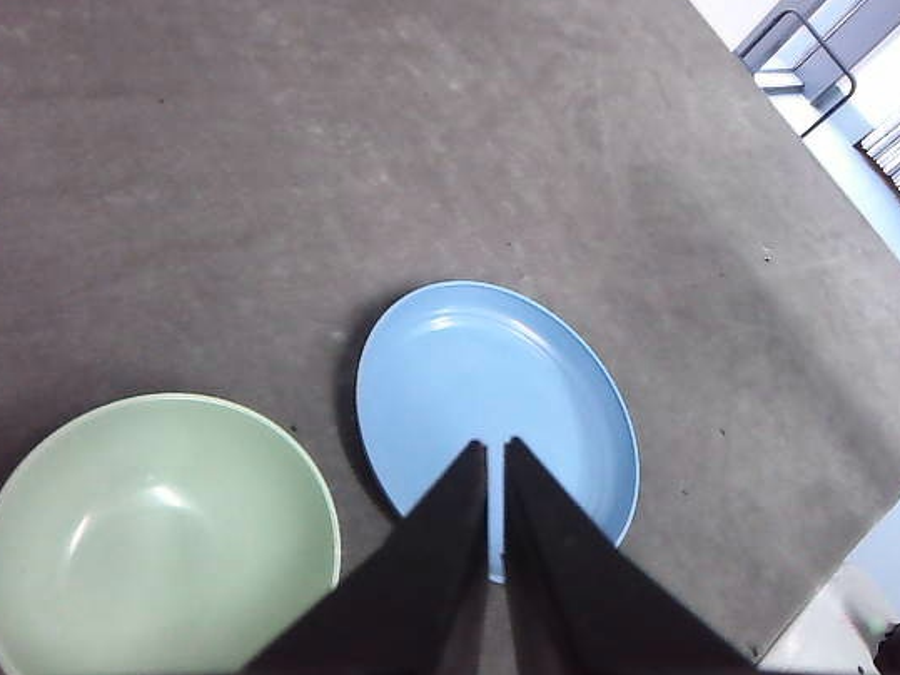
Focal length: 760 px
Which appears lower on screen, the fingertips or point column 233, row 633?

In the picture, point column 233, row 633 appears lower than the fingertips.

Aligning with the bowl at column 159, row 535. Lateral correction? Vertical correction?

About 6.3 inches left and 6.6 inches down.

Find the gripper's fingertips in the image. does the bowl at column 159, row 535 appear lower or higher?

The bowl at column 159, row 535 is lower in the image.

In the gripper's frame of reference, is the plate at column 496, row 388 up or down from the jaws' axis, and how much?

It's 6.8 inches down.

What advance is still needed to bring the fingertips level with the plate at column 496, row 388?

Estimated 13.5 inches.

